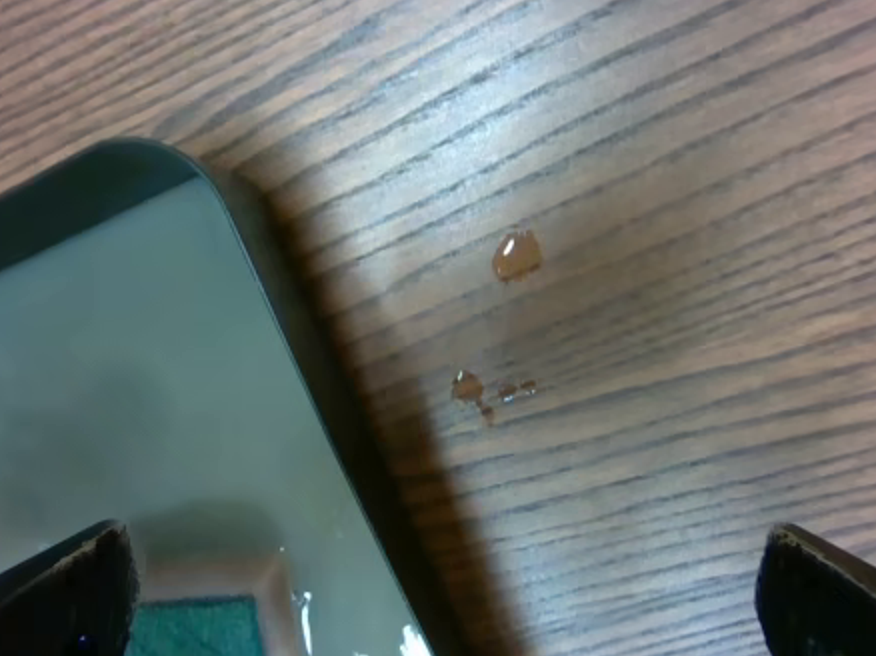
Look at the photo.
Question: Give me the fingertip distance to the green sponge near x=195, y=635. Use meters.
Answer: 0.137

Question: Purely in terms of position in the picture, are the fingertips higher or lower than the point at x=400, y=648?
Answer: higher

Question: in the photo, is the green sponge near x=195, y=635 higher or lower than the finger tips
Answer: lower

